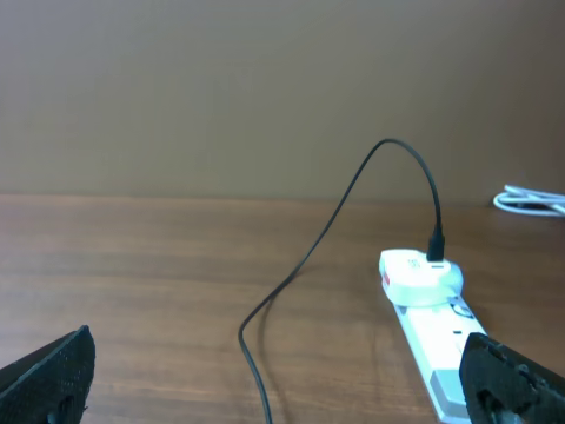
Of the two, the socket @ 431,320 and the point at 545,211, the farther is the point at 545,211.
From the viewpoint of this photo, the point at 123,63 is 555 mm away.
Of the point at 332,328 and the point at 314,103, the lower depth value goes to the point at 332,328.
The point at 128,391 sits 298 mm from the camera.
